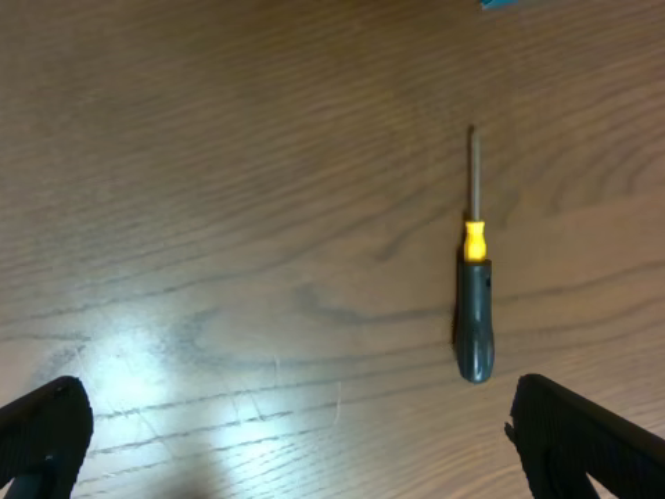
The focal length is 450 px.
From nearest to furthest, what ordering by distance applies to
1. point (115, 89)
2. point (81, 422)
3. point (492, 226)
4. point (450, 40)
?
point (81, 422) < point (115, 89) < point (450, 40) < point (492, 226)

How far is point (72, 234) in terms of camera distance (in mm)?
229

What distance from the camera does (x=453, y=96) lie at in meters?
0.257

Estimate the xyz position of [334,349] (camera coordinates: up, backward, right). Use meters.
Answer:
(-0.061, -0.275, 0.001)

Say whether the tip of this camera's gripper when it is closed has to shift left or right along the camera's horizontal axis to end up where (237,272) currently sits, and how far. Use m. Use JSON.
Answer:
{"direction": "left", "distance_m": 0.046}

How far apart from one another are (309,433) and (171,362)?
98 millimetres

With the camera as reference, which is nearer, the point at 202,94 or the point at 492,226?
the point at 202,94

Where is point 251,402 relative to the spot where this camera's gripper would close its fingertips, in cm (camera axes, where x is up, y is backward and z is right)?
(-5.9, -17.7, -4.1)

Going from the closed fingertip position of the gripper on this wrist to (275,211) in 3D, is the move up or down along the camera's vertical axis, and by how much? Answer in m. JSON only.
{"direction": "up", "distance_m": 0.056}

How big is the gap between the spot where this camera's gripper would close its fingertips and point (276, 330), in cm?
17.3

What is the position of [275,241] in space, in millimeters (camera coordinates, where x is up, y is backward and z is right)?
(4, -254, -33)

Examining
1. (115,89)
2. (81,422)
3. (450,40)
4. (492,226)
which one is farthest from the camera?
(492,226)

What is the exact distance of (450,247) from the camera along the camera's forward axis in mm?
276

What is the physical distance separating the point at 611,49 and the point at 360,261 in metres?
0.189

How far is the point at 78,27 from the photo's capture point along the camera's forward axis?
0.210 metres

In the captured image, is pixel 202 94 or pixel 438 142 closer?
pixel 202 94

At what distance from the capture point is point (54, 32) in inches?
8.21

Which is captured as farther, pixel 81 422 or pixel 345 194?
pixel 345 194

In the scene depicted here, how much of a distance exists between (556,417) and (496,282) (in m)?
0.213

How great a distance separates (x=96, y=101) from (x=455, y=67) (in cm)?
19.3

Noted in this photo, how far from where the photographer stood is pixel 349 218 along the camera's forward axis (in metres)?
0.260

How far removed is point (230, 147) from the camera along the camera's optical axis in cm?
23.8

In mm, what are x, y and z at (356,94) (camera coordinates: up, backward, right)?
(84, -246, 13)

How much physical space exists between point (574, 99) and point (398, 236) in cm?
13.0

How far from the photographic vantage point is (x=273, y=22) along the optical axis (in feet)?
0.752

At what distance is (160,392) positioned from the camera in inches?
10.15

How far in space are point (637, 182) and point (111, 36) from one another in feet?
1.036
